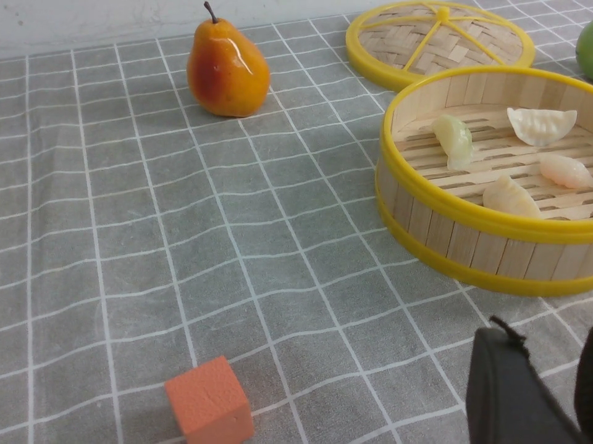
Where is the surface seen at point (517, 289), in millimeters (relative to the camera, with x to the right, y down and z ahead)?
(155, 47, 382)

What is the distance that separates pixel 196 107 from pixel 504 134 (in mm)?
302

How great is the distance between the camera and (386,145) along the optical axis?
0.417m

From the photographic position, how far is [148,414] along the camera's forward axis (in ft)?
1.069

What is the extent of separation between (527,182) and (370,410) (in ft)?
0.739

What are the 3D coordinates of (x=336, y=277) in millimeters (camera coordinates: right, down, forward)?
(29, 40, 403)

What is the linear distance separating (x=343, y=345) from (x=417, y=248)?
9.8 centimetres

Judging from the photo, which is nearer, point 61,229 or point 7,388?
point 7,388

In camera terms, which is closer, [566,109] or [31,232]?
[31,232]

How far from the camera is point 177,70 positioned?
635 millimetres

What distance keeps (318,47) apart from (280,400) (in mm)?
470

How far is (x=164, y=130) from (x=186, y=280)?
19.9 centimetres

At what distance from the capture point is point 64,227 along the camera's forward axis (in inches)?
17.46

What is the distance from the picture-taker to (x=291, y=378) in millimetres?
341

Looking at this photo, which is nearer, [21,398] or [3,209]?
[21,398]

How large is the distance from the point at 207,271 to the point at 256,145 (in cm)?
16.3

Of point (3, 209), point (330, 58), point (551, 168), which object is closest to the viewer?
point (551, 168)

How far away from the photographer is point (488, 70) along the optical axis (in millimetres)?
500

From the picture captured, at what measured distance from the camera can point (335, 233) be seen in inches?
17.20

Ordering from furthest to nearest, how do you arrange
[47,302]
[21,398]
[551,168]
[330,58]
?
[330,58]
[551,168]
[47,302]
[21,398]

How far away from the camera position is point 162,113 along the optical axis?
0.570m

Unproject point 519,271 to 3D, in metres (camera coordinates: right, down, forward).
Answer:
(0.152, 0.033, 0.371)

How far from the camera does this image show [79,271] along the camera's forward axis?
40.9 centimetres
